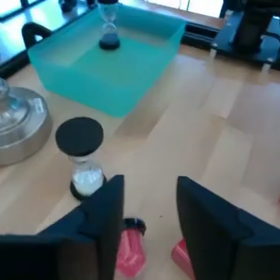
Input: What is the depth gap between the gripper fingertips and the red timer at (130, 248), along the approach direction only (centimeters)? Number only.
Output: 9.3
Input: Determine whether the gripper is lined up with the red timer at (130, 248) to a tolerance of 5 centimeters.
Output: no
